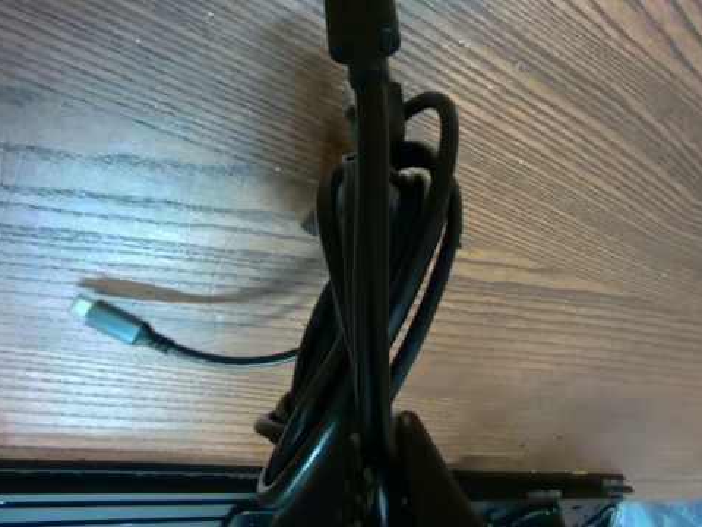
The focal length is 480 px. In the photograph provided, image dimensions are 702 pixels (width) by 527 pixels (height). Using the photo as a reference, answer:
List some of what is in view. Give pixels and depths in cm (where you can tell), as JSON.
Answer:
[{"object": "silvery plug", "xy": [98, 318], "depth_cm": 22.2}, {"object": "cables", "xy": [378, 278]}, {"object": "dark rail", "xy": [98, 491], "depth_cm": 27.3}]

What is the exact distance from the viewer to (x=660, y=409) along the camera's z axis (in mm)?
416

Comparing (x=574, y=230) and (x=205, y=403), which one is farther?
(x=205, y=403)

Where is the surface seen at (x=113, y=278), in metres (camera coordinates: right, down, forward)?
(-0.101, 0.007, 0.211)

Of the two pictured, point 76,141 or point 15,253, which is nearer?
point 76,141

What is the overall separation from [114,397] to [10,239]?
10.1 cm

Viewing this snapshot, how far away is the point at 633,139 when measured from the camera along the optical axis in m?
0.222

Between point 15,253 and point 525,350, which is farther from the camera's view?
point 525,350

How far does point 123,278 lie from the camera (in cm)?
21.2

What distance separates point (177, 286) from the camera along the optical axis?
22.0 cm

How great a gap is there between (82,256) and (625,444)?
0.486 m

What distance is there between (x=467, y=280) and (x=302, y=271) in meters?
0.092

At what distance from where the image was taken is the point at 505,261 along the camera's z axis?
255 millimetres

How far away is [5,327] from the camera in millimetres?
215

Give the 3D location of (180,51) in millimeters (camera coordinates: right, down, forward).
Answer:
(-56, -70, 163)

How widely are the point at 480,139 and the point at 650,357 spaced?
26.6cm

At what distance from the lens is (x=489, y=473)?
16.03 inches

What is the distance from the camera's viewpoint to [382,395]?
81 millimetres
